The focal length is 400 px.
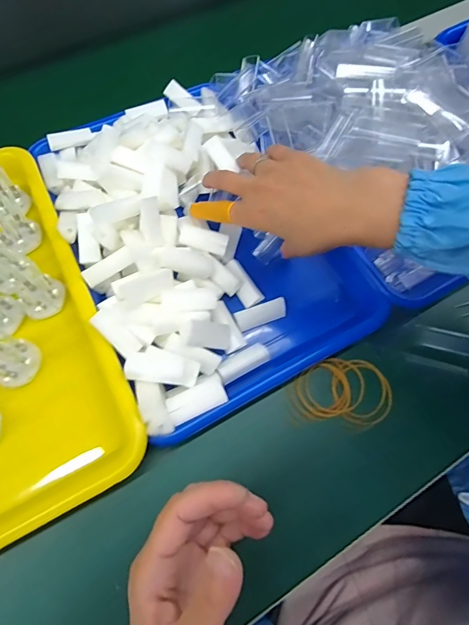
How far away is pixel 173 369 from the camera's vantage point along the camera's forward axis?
1.046 ft

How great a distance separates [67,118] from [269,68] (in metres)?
1.883

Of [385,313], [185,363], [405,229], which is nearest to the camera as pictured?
[405,229]

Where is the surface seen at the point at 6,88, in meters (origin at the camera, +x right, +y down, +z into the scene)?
(-0.992, -0.976, 1.530)

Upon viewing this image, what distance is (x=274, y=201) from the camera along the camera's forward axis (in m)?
0.305

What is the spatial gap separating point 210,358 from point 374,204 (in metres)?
0.169

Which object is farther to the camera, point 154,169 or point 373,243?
point 154,169

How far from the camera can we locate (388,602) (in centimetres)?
35.9

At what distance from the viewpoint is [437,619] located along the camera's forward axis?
12.34 inches

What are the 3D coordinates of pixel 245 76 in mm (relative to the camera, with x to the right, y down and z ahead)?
(13, -269, 418)

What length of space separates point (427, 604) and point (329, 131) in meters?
0.388

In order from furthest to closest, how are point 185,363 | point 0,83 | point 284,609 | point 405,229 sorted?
point 0,83 > point 284,609 > point 185,363 > point 405,229

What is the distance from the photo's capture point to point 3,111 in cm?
154.7

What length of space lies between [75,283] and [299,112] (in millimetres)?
287

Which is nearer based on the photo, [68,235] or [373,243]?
[373,243]

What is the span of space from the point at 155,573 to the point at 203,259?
0.226m

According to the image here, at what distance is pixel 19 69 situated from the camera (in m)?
1.542

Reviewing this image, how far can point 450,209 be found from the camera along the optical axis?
0.789 ft

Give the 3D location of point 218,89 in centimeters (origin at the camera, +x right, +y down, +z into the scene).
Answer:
(-1.8, -26.0, 42.6)

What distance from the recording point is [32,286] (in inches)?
13.37

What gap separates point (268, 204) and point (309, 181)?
37mm

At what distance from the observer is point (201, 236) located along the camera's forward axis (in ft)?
1.197

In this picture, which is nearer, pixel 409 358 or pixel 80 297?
pixel 80 297
